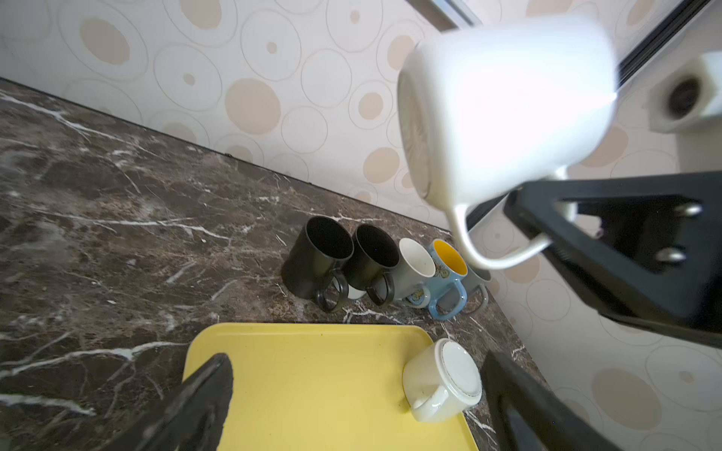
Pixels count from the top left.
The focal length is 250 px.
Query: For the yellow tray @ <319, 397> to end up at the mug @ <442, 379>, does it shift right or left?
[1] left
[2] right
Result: [2] right
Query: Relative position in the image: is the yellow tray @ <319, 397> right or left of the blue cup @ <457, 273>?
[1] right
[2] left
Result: [2] left
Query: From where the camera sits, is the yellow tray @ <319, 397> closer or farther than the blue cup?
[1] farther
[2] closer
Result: [2] closer
